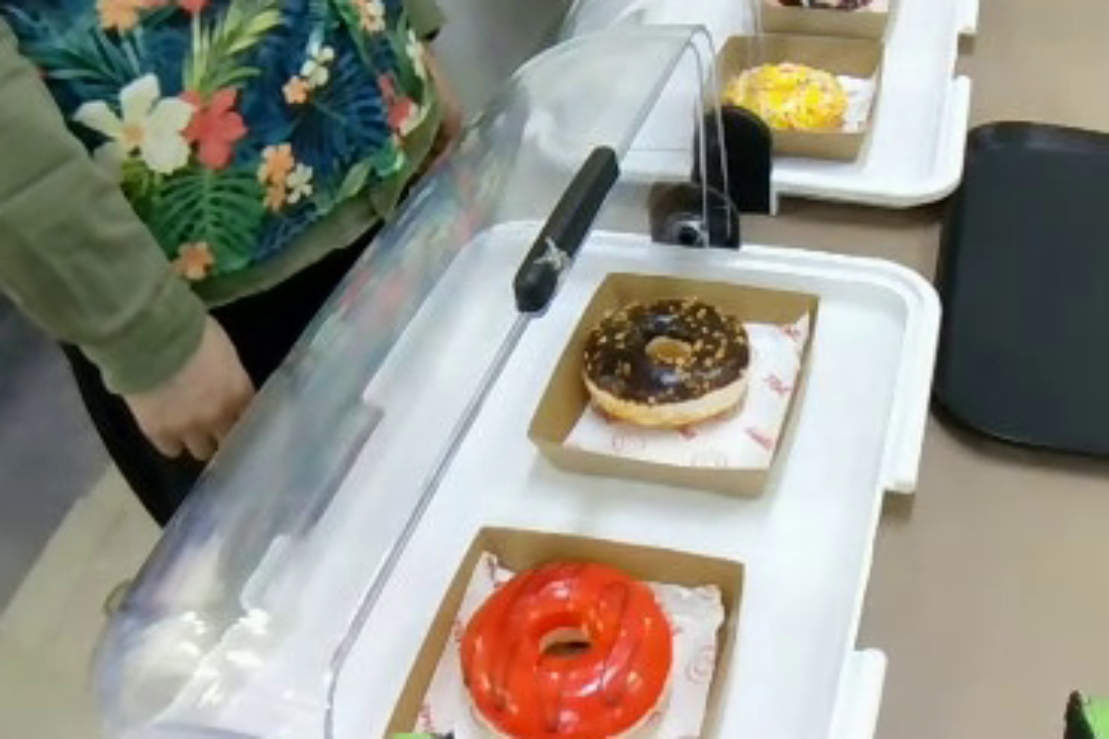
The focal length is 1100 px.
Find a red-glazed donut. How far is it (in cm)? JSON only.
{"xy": [568, 649], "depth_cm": 47.0}
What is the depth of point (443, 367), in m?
0.376
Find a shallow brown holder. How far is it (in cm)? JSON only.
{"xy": [755, 304], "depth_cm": 64.4}
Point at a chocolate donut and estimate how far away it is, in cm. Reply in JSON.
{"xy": [668, 361], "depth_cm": 59.9}
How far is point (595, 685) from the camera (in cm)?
44.5
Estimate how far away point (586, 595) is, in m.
0.478
